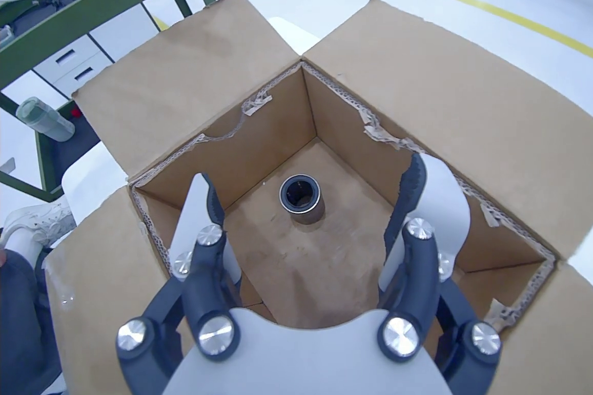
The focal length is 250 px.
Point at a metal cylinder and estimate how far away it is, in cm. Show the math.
Pixel: (304, 189)
Endpoints: (282, 205), (321, 194)
Size in the image = √((321 - 282)² + (205 - 194)²) = 41 px
Actual size ≈ 4.8 cm
Depth = focal length · actual size / size in the image = 250 · 4.8 / 41 = 29.3 cm
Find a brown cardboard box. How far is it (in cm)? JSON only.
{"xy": [390, 81], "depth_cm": 23.7}
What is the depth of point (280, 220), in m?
0.36
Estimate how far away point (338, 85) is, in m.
0.26
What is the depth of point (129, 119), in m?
0.24
